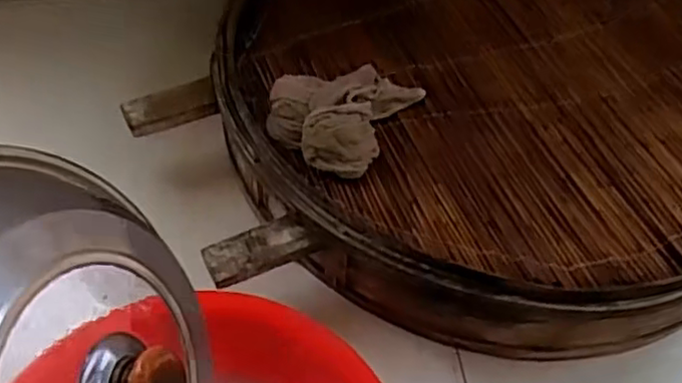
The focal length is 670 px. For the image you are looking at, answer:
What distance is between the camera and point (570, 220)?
29.88 inches

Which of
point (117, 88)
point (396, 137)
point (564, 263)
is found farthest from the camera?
point (117, 88)

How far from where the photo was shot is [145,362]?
1.286 ft

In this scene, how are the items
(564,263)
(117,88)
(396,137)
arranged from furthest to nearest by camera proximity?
(117,88) → (396,137) → (564,263)

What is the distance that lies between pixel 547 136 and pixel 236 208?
39.6 cm

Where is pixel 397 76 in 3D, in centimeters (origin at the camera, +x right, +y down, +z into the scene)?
(7.3, -14.7, 85.9)

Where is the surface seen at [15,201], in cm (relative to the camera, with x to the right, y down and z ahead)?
(-21.5, 0.6, 44.4)

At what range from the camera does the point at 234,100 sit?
80.5cm

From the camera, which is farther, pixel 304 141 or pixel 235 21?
pixel 235 21

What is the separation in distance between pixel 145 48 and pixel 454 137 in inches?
19.55

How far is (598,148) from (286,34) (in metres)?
0.421

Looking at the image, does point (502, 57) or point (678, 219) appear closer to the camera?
point (678, 219)

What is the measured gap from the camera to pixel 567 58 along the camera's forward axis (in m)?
0.878

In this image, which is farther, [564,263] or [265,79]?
[265,79]

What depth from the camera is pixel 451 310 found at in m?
0.733

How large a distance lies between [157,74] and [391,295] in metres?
0.489

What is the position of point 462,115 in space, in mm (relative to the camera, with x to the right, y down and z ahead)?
(150, -93, 826)

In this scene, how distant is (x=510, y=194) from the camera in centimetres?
77.5

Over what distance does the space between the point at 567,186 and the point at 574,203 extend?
2.2cm

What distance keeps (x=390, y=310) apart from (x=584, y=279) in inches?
8.61

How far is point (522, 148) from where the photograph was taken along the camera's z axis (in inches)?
31.71

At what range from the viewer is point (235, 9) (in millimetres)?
861

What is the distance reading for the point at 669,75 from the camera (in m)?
0.875
